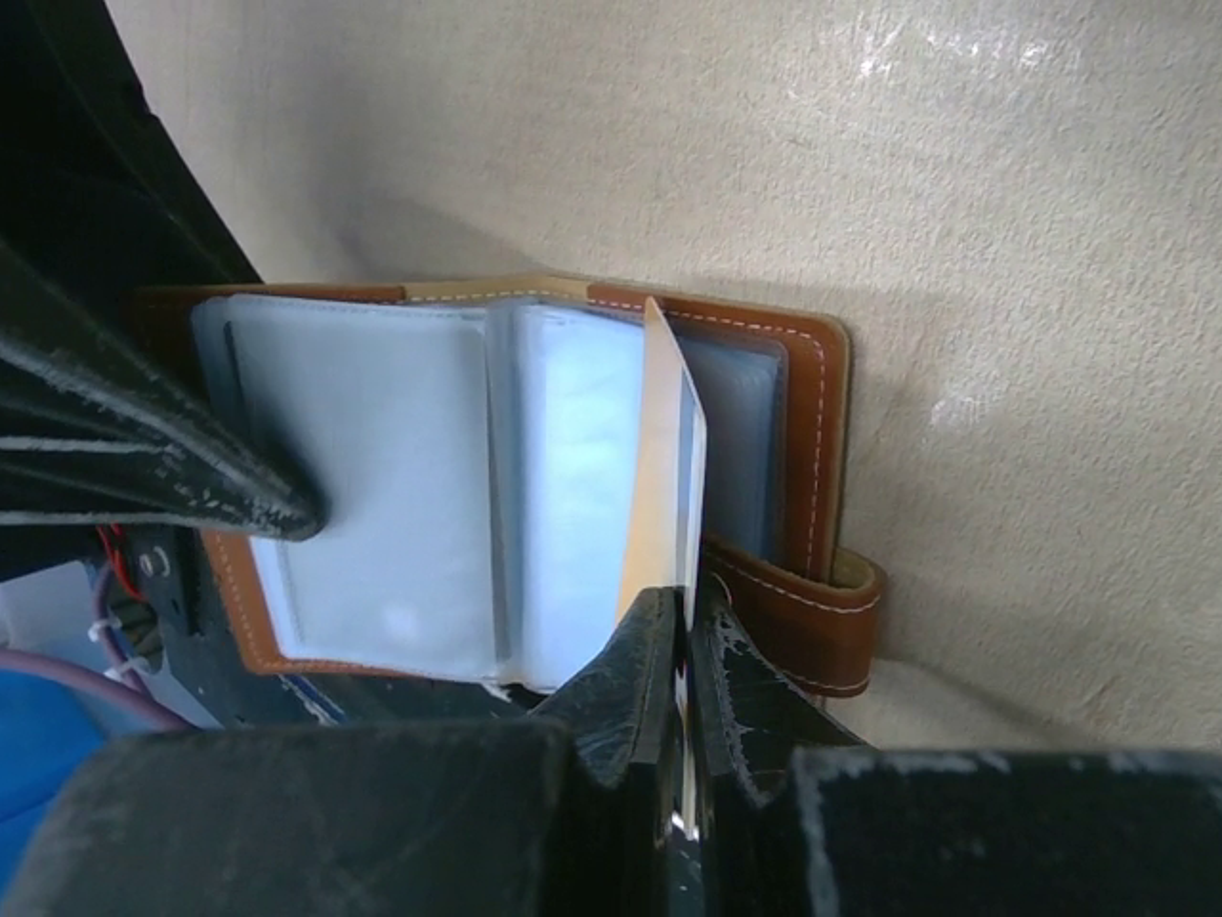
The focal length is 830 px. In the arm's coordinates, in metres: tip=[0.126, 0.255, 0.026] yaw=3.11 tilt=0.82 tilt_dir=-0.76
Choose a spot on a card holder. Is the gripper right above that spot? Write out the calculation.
Card holder: pixel (804, 587)
Spot straight below the gripper: (758, 576)
Offset right in the image ≈ 0.018 m
Offset up in the image ≈ 0.007 m
Image right, in the arm's axes = (cos(yaw), sin(yaw)) = (cos(3.11), sin(3.11)) = (-1.000, 0.032)
Image up, in the arm's axes = (-sin(yaw), cos(yaw)) = (-0.032, -1.000)
Move = offset right × image right + offset up × image up = 0.018 × (-1.000, 0.032) + 0.007 × (-0.032, -1.000) = (-0.018, -0.006) m
Goal = tip + move = (0.126, 0.255) + (-0.018, -0.006) = (0.108, 0.249) m
Distance to move = √((-0.018)² + (-0.006)²) = 0.019 m
Lined up (within 0.02 m)? 0.019 < 0.02, so yes
